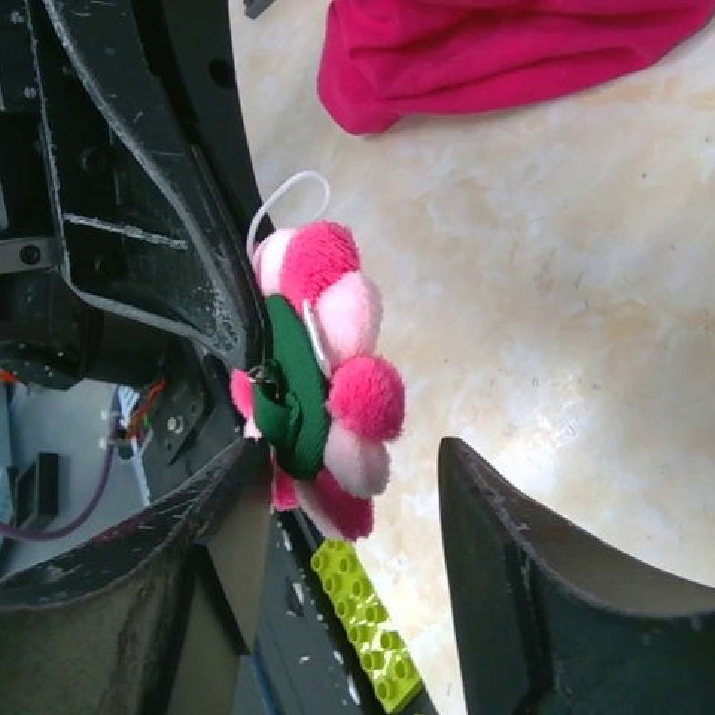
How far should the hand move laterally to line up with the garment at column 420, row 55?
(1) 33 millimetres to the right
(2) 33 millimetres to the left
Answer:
1
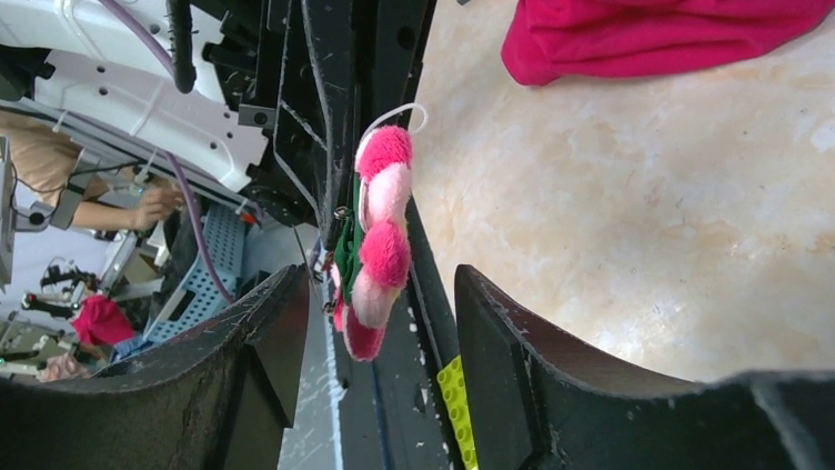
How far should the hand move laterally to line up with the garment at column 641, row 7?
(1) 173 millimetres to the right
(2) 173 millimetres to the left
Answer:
1
